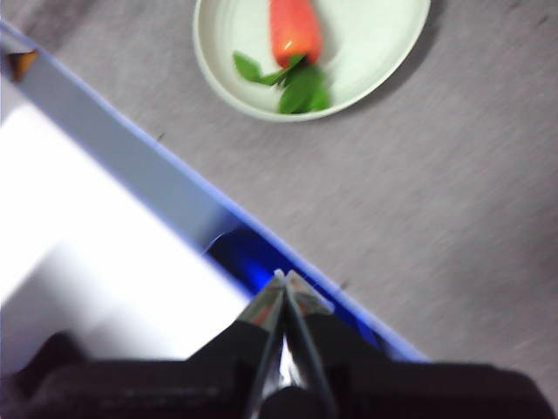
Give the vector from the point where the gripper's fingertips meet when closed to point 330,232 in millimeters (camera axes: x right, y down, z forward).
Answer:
(36, -6, 186)

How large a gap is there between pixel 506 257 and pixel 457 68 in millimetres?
151

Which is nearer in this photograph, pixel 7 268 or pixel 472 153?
pixel 472 153

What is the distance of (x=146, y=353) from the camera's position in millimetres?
353

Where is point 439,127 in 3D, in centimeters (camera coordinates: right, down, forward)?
(12.1, -6.4, 31.0)

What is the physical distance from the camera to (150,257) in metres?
0.36

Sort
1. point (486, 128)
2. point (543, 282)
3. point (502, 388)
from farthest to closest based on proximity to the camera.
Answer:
point (486, 128), point (543, 282), point (502, 388)

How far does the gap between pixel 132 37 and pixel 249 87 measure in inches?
5.69

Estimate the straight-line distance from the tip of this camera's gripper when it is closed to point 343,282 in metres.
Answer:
0.19

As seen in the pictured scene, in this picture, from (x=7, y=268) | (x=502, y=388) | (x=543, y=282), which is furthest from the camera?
(x=7, y=268)

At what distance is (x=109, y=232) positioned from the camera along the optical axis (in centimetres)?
37.9

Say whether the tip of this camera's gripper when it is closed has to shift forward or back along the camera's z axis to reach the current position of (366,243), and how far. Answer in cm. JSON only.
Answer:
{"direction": "forward", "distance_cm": 17.7}

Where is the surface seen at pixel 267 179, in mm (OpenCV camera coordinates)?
(-16, -25, 342)

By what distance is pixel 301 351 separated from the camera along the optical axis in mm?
97

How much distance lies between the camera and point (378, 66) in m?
0.32

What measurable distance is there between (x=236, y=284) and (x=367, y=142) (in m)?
0.17

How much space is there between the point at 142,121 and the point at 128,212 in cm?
8.9

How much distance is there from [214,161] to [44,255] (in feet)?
0.66

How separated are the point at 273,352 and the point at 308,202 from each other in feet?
0.76

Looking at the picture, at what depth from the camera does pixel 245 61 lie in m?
0.36

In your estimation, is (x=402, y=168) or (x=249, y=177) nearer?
(x=402, y=168)

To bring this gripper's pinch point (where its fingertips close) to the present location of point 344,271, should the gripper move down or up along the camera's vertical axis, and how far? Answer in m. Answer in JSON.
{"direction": "down", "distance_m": 0.024}

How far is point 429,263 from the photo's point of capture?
0.30m

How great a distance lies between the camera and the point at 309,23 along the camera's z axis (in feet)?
1.04

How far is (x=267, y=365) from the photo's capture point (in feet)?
0.29

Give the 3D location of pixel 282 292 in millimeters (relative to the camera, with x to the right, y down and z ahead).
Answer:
(-1, 25, 115)

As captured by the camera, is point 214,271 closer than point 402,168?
No
